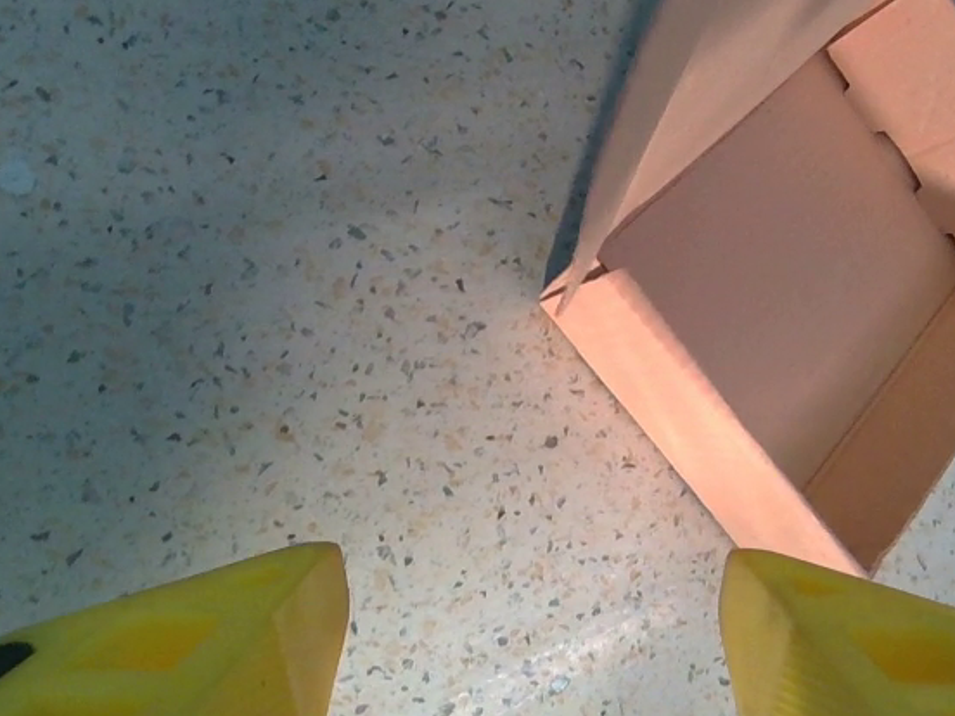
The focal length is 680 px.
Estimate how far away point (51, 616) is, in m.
0.137
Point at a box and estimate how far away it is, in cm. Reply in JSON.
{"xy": [826, 253], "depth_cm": 22.5}
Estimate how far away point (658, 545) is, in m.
0.189
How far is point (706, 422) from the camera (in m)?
0.155
